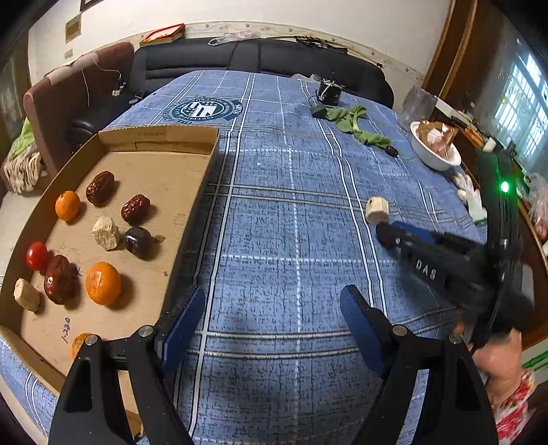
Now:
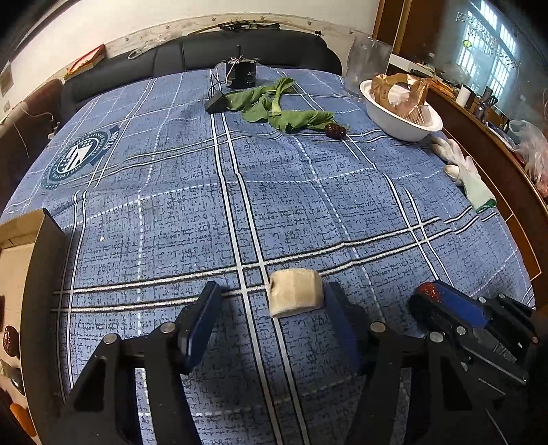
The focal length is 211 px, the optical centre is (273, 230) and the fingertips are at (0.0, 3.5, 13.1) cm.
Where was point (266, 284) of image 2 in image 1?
[361, 208]
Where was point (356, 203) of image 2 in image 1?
[401, 190]
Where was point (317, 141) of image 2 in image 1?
[381, 153]
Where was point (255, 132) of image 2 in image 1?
[347, 138]
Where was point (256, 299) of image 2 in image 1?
[356, 213]
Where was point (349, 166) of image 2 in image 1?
[399, 171]
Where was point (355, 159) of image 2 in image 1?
[402, 168]
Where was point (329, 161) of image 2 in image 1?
[389, 165]
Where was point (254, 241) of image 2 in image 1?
[354, 189]
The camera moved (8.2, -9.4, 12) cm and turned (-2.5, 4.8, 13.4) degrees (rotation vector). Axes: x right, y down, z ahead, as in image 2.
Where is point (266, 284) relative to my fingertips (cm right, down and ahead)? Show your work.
Match in image 1: (361, 208)
Lens distortion: small
Without the rotation = (361, 208) rotated by (2.5, -4.8, -13.4) degrees = (333, 182)
Parallax in y = 182 - 284 = -102 px
Pixels from centre = 182 - 230 = -48 px
Depth = (focal length · move down - pixels from centre · move ahead) / parallax = (211 · (-9.4) - (-48) · 12) / (-102) = (-1983.4 - (-576)) / (-102) = -1407.4 / (-102) = 13.8 cm
Right of the camera = (x - centre x) · depth / focal length = (266 - 273) · 13.8 / 211 = -0.5 cm
Down from the camera = (y - centre y) · depth / focal length = (284 - 230) · 13.8 / 211 = 3.5 cm
Offset = (right, down, depth) - fingertips = (-0.5, 3.5, 13.8) - (0.0, 3.5, 13.1) = (-0.5, 0.0, 0.7) cm
Between the fingers? maybe
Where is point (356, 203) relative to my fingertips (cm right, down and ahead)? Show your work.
Match in image 1: (401, 190)
Lens distortion: too large to triangulate
Depth ≈ 17.7 cm
Right of the camera ≈ 7.5 cm
Down from the camera ≈ -2.4 cm
Offset = (right, down, depth) - fingertips = (7.5, -2.4, 17.7) - (0.0, 3.5, 13.1) = (7.5, -5.9, 4.6) cm
Between the fingers? no
